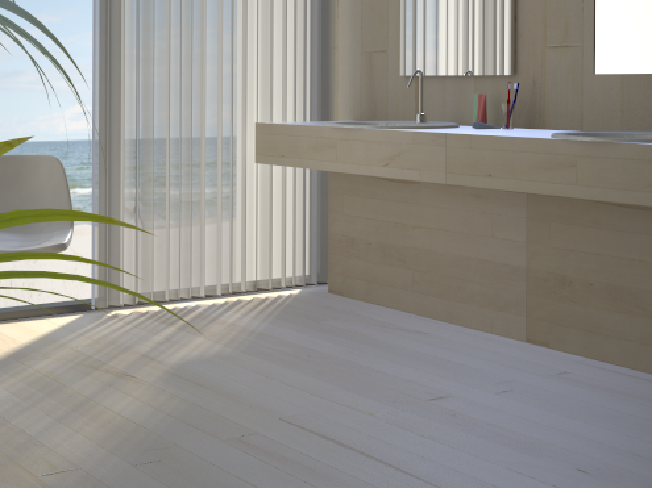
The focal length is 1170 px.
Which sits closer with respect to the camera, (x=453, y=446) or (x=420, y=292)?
(x=453, y=446)

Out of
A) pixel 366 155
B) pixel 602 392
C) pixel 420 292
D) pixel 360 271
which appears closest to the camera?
pixel 602 392

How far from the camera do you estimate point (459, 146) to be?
3.99 m

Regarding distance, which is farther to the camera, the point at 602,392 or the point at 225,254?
the point at 225,254

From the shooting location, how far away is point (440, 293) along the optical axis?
4.73 meters

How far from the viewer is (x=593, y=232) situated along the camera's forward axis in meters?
4.07

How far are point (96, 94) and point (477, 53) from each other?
1.53 meters

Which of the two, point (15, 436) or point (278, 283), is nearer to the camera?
point (15, 436)

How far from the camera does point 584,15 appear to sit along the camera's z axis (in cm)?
418

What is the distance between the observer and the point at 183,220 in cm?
495

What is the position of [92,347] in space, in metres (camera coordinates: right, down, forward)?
(-0.83, 0.37, 4.19)

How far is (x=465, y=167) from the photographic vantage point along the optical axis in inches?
157

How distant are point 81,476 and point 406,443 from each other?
0.85m

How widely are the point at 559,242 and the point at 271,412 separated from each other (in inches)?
52.8

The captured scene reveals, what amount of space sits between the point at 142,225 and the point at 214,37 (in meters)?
0.86

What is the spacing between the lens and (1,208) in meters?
4.26

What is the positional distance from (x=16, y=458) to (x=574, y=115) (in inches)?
92.0

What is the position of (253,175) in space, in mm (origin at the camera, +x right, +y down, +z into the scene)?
(-317, -299, 5106)

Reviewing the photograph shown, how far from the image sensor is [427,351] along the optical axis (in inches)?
166

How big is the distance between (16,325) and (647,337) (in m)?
2.33

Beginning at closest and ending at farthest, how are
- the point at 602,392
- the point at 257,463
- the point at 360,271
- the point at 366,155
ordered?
the point at 257,463 → the point at 602,392 → the point at 366,155 → the point at 360,271

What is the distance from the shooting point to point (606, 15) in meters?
4.11

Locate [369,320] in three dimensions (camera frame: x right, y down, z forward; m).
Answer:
(0.17, 0.30, 4.74)
